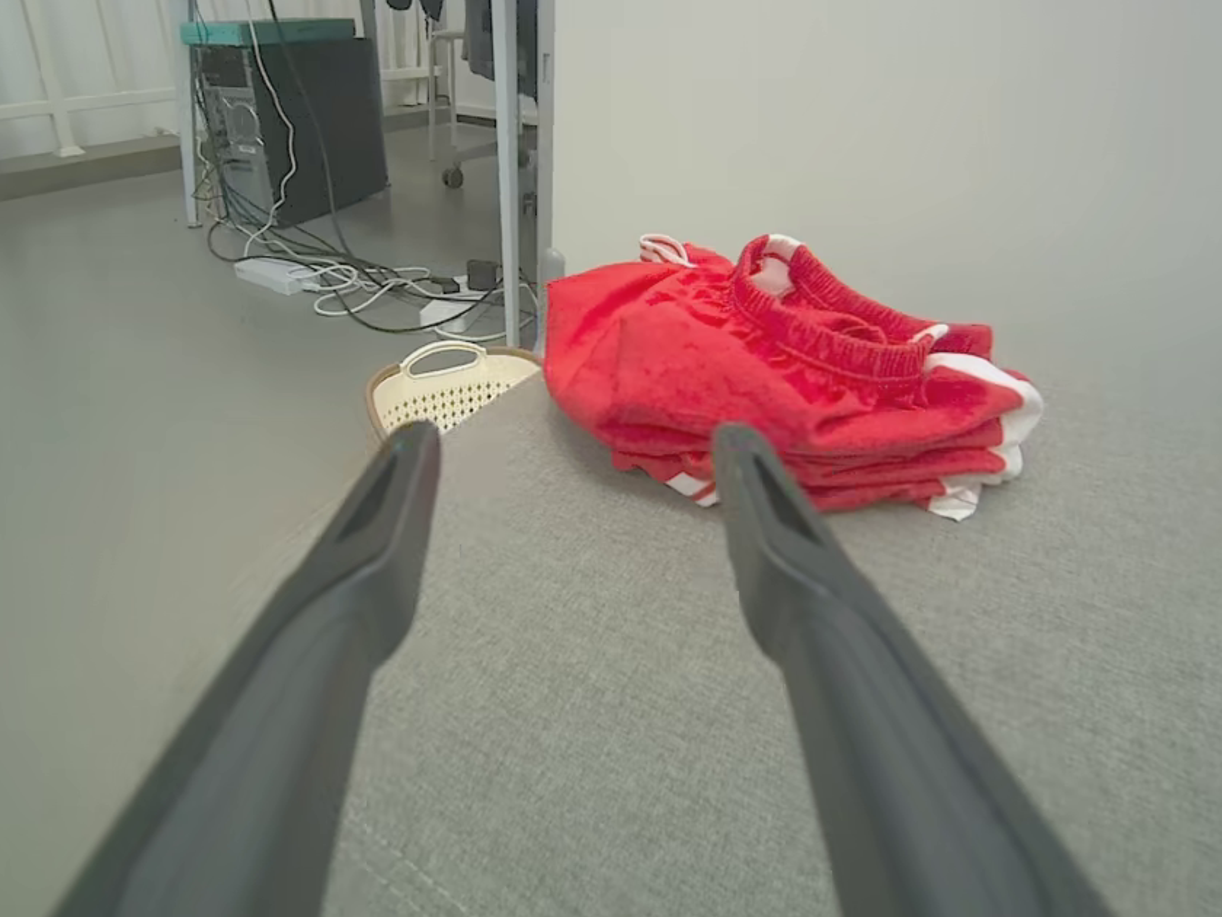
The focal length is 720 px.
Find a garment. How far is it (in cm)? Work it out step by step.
Location: (790, 382)
Edge pixels: (541, 358), (1035, 387)
Apparent size = sqrt((1035 - 541)^2 + (387 - 358)^2) = 495 px
True size: about 23.2 cm
Depth = focal length * true size / apparent size = 720 * 23.2 / 495 = 33.7 cm
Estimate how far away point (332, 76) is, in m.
1.879
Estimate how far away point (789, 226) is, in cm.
87.9
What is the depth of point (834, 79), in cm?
78.6
